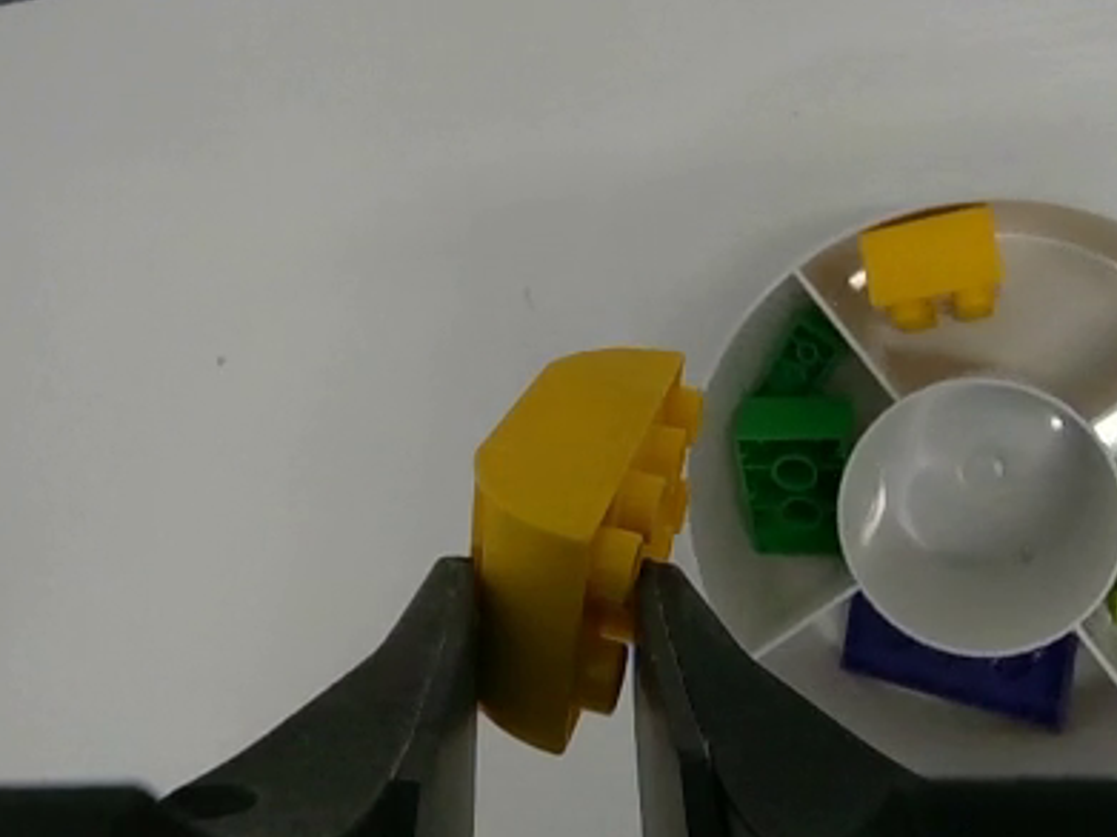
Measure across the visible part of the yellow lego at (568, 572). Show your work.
Physical span ≈ 5.8 cm
Endpoints: (543, 748), (600, 352)
Span in the image = √((600 - 543)² + (748 - 352)²) = 400 px
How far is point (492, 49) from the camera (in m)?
0.409
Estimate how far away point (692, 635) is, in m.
0.110
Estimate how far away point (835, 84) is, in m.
0.369
